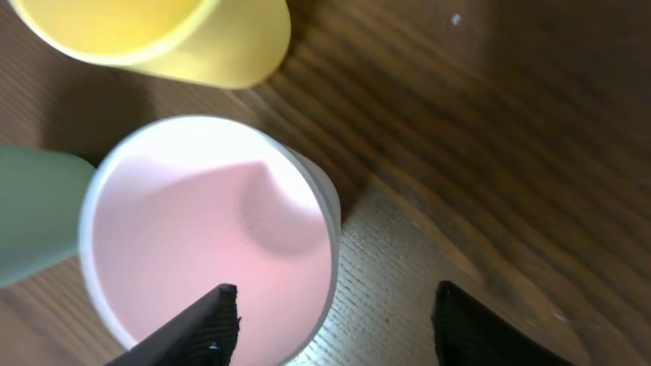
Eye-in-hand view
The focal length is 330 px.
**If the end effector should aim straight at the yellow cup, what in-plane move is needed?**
Go 35 mm left and 67 mm up.

